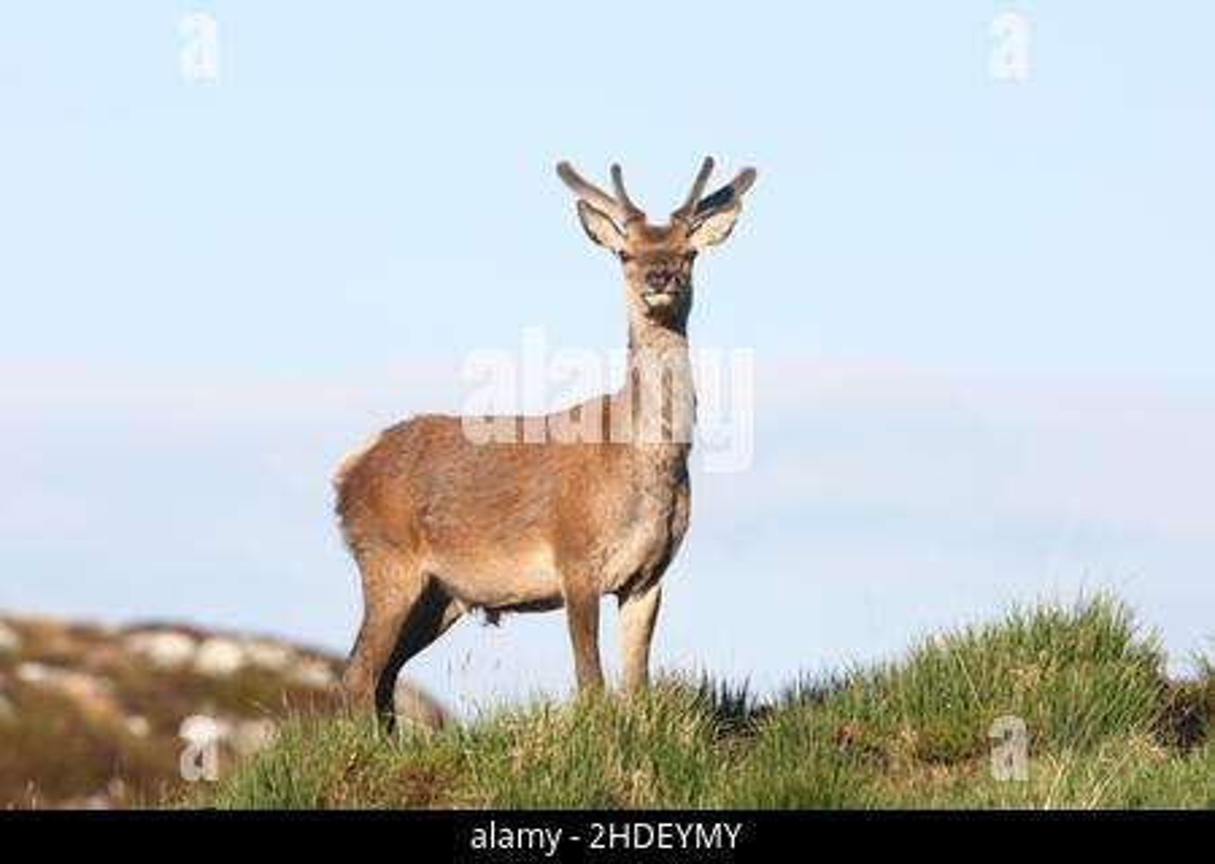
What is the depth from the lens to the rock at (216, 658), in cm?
1589.1
